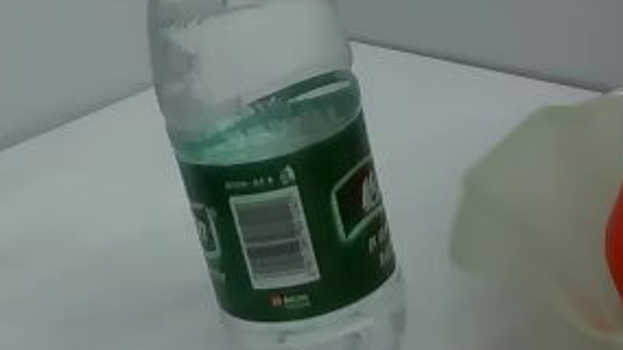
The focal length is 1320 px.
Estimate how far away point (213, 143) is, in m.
0.409
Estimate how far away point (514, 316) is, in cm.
50.5
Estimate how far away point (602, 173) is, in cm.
51.9
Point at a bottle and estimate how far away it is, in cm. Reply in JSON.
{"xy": [250, 49], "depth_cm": 39.7}
